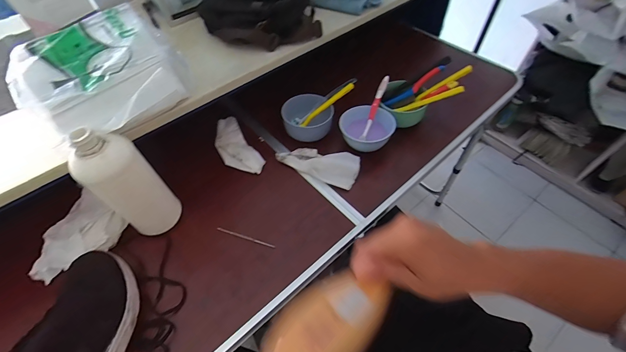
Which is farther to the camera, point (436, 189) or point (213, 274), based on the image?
point (436, 189)

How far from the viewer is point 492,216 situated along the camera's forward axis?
123.9 cm

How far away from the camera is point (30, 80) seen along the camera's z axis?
1.383 ft

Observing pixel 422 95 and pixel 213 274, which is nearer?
pixel 213 274

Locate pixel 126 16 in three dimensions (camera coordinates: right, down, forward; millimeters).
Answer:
(-320, -274, 506)

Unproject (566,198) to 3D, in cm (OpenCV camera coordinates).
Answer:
(99.1, 8.8, 115.6)

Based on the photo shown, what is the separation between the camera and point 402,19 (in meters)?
0.832

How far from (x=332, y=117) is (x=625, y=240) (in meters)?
1.203

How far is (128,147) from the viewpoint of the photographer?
0.434 meters

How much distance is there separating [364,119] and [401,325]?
1.312ft

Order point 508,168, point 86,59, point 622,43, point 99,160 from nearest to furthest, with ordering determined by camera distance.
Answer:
point 99,160 < point 86,59 < point 622,43 < point 508,168

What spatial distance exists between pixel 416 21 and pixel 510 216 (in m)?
0.882

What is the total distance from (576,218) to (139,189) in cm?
144.6

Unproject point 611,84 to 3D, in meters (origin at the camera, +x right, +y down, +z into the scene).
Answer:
(0.887, -0.272, 0.879)

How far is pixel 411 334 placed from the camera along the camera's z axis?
20.30 inches

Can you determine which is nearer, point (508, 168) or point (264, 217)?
point (264, 217)

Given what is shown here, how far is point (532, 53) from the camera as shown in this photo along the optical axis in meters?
1.020

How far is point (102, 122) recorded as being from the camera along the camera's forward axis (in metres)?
0.429

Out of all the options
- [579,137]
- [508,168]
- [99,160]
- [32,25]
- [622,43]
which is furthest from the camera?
[508,168]

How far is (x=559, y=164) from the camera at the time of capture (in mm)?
1158

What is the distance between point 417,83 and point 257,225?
46.4cm

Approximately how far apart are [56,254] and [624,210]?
62.61 inches

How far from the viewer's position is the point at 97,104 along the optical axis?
0.424m
